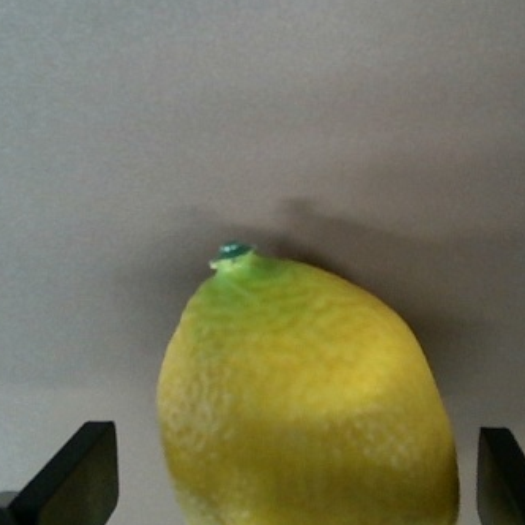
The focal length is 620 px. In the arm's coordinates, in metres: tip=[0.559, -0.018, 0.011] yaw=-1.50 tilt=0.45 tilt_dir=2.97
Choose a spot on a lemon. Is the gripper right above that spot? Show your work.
Lemon: pixel (309, 440)
Spot straight below the gripper: (308, 407)
Offset right in the picture ~ 0.009 m
Offset up in the picture ~ 0.046 m (as if seen from straight overhead; perspective puts the point's pixel below the landing spot)
Picture right, in the arm's axes = (cos(yaw), sin(yaw)) = (cos(-1.50), sin(-1.50)) = (0.071, -0.997)
Picture up, in the arm's axes = (-sin(yaw), cos(yaw)) = (0.997, 0.071)
Move = offset right * picture right + offset up * picture up = 0.009 * (0.071, -0.997) + 0.046 * (0.997, 0.071) = (0.047, -0.006) m
New position = tip + move = (0.559, -0.018) + (0.047, -0.006) = (0.606, -0.024) m
Length of the move = sqrt(0.047**2 + (-0.006)**2) = 0.047 m
Lined up (within 0.02 m)? 0.047 >= 0.02, so no
